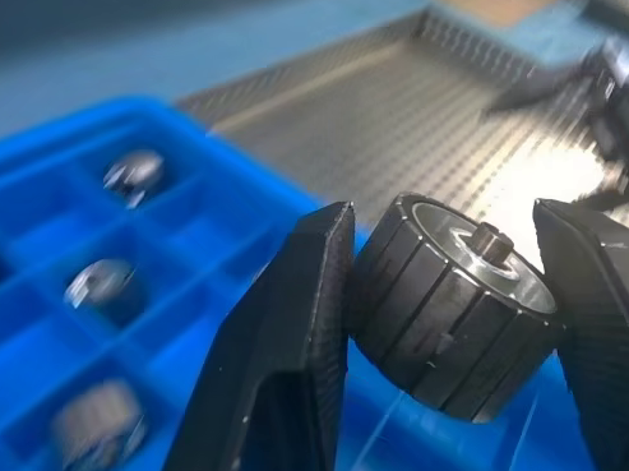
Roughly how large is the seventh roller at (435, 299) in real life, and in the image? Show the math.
True size ≈ 3.6 cm
Opposite edges: (362, 249), (536, 369)
Size in pixels = √((536 − 362)² + (369 − 249)²) = 211 px
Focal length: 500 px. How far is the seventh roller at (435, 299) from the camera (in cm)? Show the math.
Distance = focal length × true size / size in pixels = 500 × 3.6 / 211 = 8.5 cm
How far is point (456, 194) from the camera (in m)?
0.420
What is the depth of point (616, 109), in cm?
30.2
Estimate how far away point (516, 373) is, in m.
0.082
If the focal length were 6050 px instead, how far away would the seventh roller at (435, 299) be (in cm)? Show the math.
Distance = focal length × true size / size in pixels = 6050 × 3.6 / 211 = 103.2 cm
